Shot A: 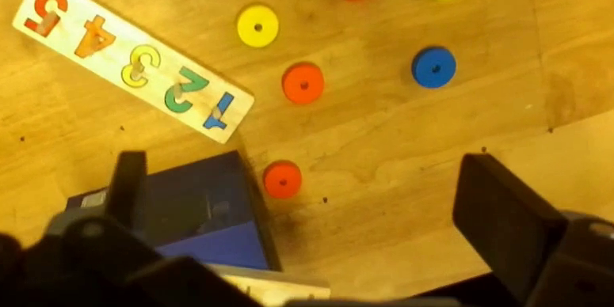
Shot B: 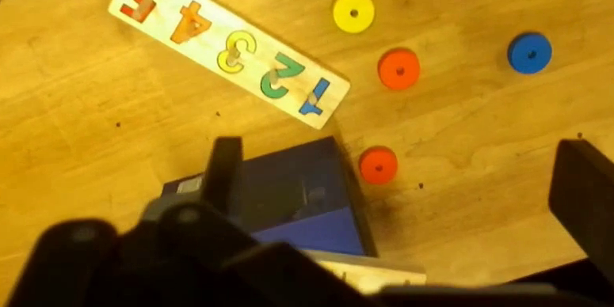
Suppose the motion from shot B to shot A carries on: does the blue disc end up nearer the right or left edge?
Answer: Left
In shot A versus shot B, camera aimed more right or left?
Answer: Right
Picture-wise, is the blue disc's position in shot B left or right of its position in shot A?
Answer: Right
